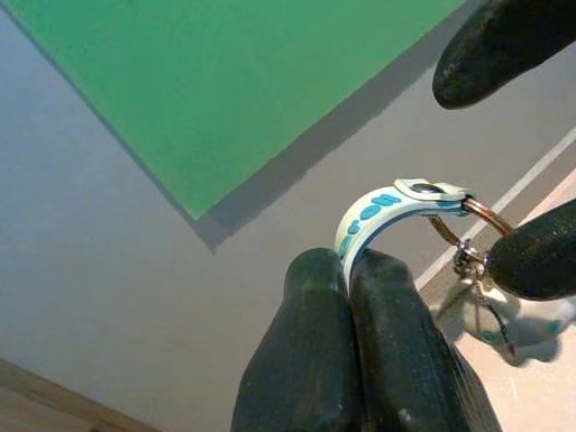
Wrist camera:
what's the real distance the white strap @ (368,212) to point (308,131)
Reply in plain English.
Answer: Just about 51.5 cm.
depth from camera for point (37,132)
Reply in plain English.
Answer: Depth: 44.7 cm.
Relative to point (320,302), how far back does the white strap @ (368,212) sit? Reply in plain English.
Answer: Looks like 2.9 cm.
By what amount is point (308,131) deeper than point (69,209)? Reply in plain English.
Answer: Point (308,131) is 11.1 cm farther back.
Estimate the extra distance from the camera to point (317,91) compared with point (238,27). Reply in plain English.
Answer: About 8.1 cm.
